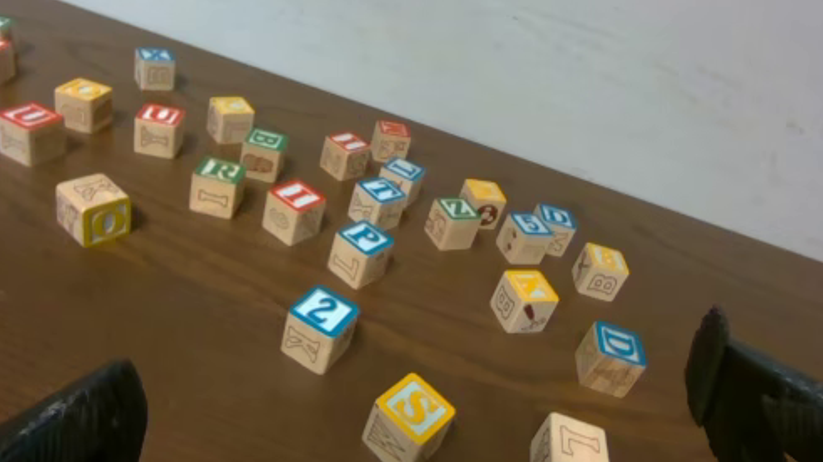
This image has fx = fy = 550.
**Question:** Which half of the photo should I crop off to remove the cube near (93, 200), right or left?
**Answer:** left

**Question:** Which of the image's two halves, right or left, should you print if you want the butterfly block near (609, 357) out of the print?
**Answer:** left

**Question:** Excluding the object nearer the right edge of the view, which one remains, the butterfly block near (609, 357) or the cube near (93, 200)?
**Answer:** the cube

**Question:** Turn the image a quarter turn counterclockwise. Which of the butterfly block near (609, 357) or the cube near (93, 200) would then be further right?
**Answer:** the butterfly block

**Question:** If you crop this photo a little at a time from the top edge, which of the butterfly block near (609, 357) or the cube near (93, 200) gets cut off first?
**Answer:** the cube

